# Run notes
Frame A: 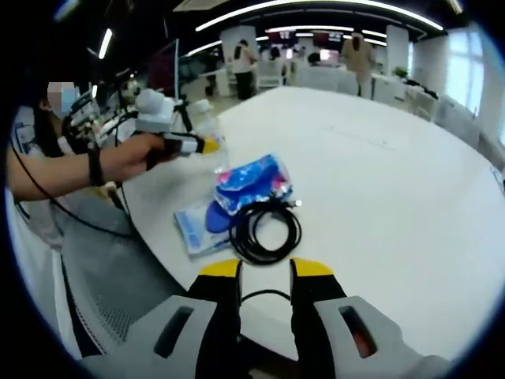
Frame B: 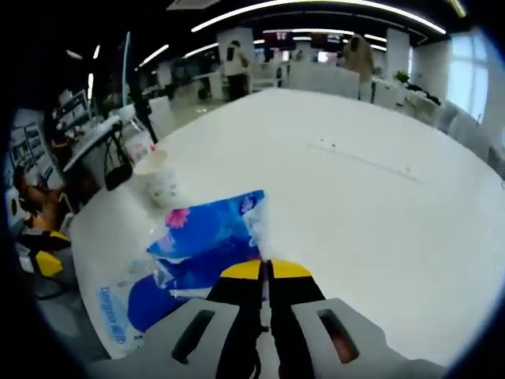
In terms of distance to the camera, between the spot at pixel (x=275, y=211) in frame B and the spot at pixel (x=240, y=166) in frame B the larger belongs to the spot at pixel (x=240, y=166) in frame B.
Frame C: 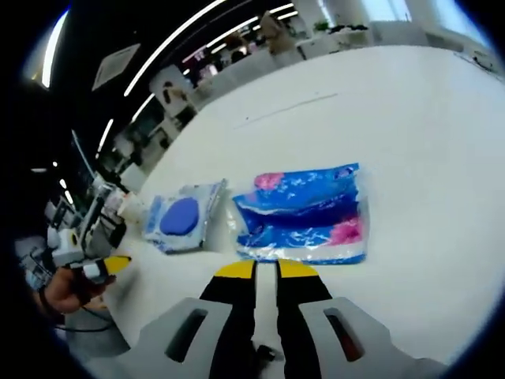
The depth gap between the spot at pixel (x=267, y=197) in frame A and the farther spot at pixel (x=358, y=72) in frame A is 153.5 cm.
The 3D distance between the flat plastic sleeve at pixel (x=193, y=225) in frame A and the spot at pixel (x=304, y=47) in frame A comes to 384.2 cm.
